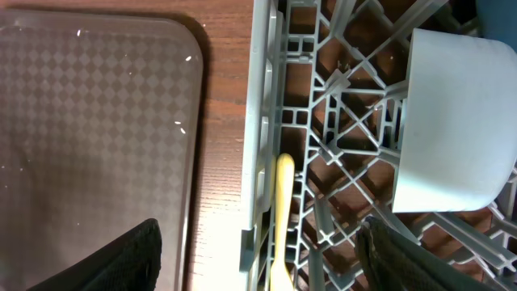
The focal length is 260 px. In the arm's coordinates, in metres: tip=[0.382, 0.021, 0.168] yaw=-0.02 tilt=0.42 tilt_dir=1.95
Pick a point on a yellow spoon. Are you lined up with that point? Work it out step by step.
Yellow spoon: at (280, 277)
Going straight down, the gripper lands at: (284, 175)
Gap right in the image ≈ -0.003 m
Gap up in the image ≈ -0.106 m
Image right, in the arm's axes = (cos(yaw), sin(yaw)) = (cos(-0.02), sin(-0.02)) = (1.000, -0.020)
Image up, in the arm's axes = (-sin(yaw), cos(yaw)) = (0.020, 1.000)
Move = gap right · image right + gap up · image up = -0.003 · (1.000, -0.020) + (-0.106) · (0.020, 1.000) = (-0.005, -0.106) m
Goal = tip + move = (0.382, 0.021) + (-0.005, -0.106) = (0.377, -0.085) m
Length of the move = √((-0.005)² + (-0.106)²) = 0.106 m
Lined up (within 0.02 m)? 0.106 ≥ 0.02, so no
